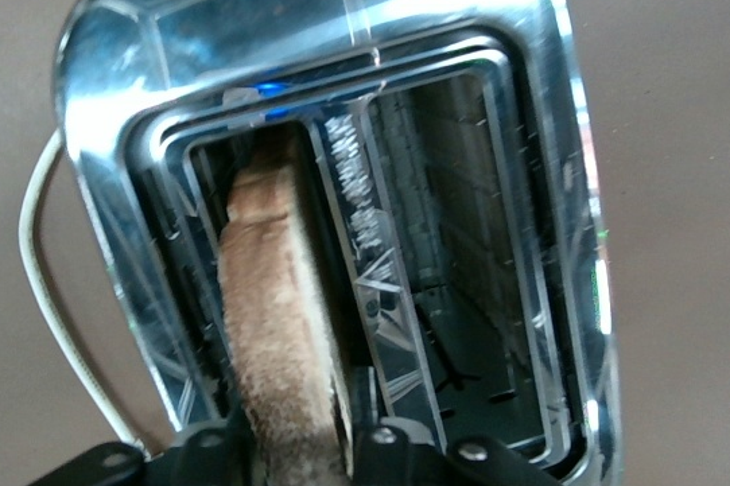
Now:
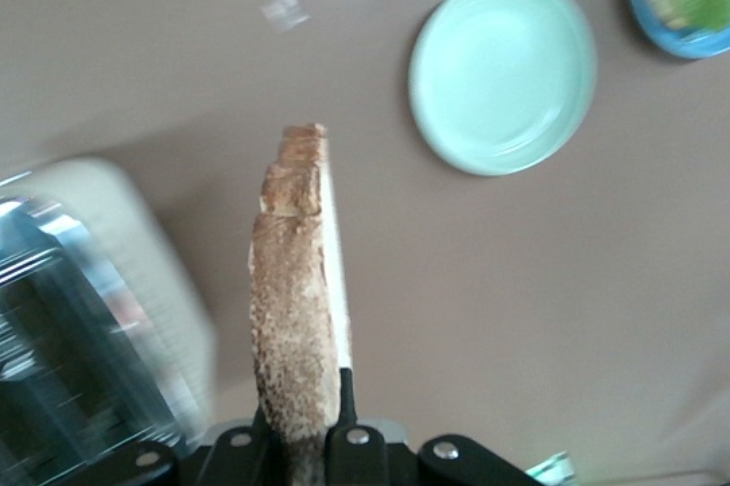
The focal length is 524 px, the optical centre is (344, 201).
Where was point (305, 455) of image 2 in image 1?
moved
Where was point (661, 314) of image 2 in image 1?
out of view
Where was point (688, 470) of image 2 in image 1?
out of view
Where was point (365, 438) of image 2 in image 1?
on the gripper
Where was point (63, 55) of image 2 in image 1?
out of view
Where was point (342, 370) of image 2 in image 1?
on the gripper
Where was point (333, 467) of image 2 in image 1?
on the gripper
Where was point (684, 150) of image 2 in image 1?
out of view
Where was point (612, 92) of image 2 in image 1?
out of view
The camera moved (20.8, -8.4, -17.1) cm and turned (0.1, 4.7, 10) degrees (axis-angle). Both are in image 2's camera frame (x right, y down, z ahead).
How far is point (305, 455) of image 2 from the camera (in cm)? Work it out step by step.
In image 1: it moved, so can't triangulate
Depth by eye ≈ 12.4 cm
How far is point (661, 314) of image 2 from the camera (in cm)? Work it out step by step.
In image 1: out of view, so can't triangulate
Depth by eye ≈ 67.4 cm
